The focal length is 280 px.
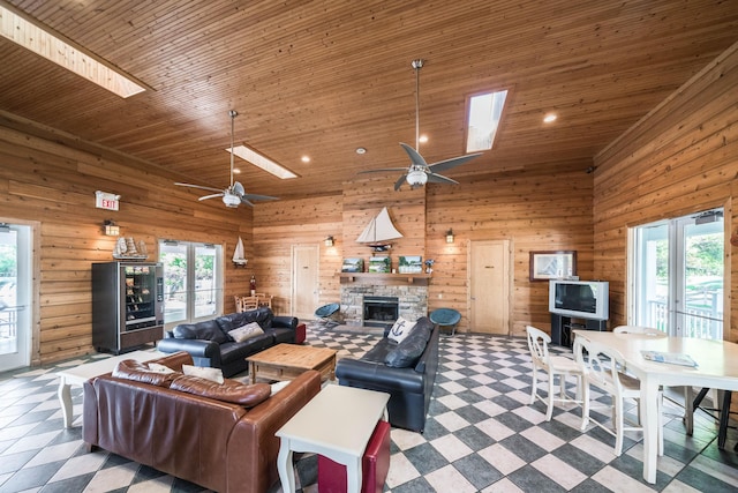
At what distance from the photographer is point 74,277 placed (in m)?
4.50

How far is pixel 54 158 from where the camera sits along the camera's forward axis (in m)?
4.29

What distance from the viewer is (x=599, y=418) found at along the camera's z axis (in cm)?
278

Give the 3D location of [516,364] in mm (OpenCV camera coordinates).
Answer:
(2272, 1817, 4301)

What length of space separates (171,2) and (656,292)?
6.52 m

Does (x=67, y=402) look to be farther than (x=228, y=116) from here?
No

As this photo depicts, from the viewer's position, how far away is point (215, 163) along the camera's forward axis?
18.5 ft

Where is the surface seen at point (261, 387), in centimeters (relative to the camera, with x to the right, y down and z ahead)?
(-73, 95, 188)

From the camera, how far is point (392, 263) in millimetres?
6535

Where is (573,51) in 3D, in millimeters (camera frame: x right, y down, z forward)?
(1969, -1875, 2678)

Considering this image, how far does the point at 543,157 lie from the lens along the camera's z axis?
17.0 ft

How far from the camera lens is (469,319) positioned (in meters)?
6.29

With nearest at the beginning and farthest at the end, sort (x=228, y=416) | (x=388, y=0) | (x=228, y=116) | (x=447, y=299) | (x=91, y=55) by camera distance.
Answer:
(x=228, y=416)
(x=388, y=0)
(x=91, y=55)
(x=228, y=116)
(x=447, y=299)

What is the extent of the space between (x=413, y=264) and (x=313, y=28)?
478 cm

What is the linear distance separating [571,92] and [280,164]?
4.76 m

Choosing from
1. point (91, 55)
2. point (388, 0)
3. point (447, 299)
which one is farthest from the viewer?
point (447, 299)

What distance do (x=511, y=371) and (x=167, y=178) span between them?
735cm

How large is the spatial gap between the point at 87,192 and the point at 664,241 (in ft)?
28.9

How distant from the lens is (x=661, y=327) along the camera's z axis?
12.8 feet

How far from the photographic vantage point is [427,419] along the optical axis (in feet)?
9.12

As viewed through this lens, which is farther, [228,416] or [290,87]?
[290,87]

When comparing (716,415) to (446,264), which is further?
(446,264)

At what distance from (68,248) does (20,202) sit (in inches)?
32.8
